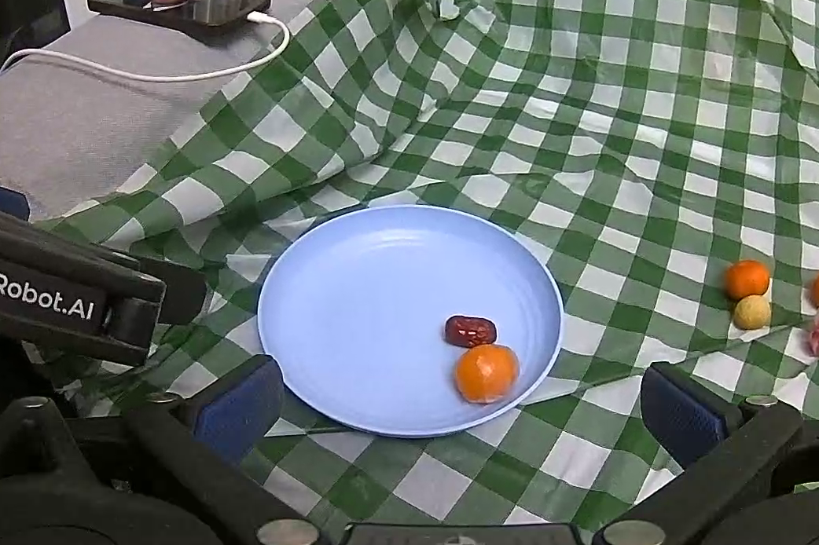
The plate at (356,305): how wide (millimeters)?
about 197 mm
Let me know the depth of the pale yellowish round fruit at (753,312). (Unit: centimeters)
about 39 cm
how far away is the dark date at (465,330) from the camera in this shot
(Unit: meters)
about 0.37 m
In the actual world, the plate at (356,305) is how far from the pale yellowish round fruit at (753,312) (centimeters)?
about 29 cm
